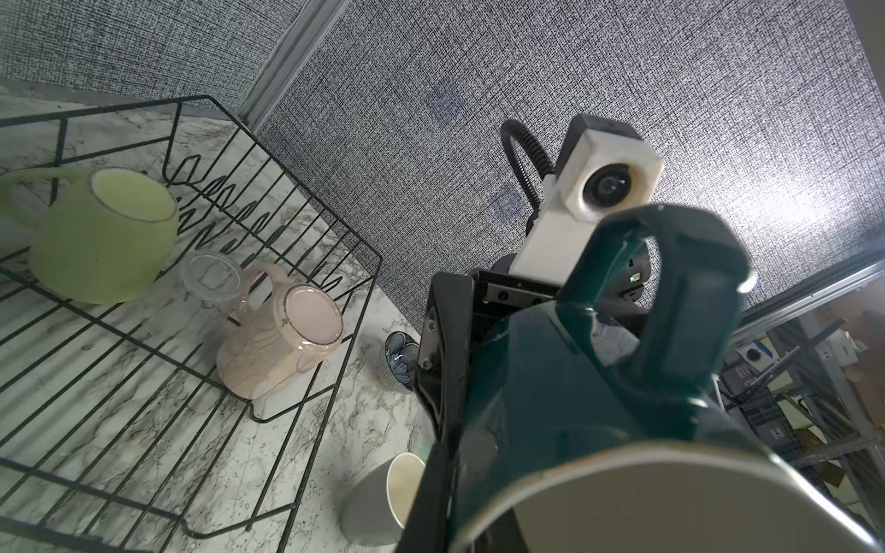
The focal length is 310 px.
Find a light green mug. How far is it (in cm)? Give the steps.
Position in the image: (109, 225)
Endpoints: (89, 169), (89, 302)
Size in the image = 302 - 169 = 133 px
Physical size ≈ 11.5 cm
Distance = focal length × physical size / size in the image = 310 × 11.5 / 133 = 26.8 cm
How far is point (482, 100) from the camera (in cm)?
63.0
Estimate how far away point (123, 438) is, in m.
0.278
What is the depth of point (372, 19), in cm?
61.4
